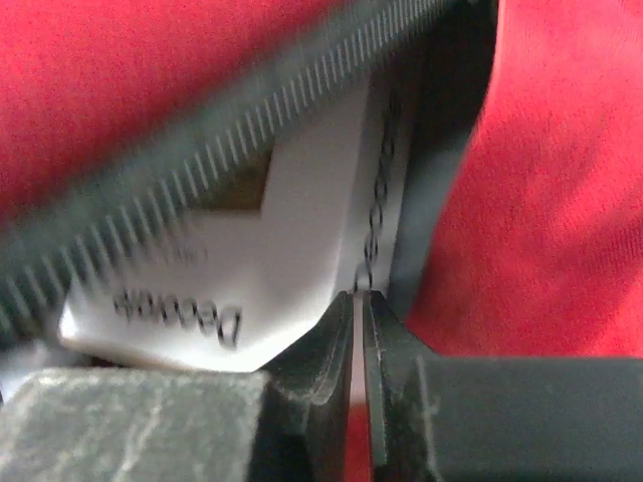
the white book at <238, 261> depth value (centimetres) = 18
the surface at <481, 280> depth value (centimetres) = 11
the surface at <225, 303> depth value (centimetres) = 18
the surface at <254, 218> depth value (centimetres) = 18
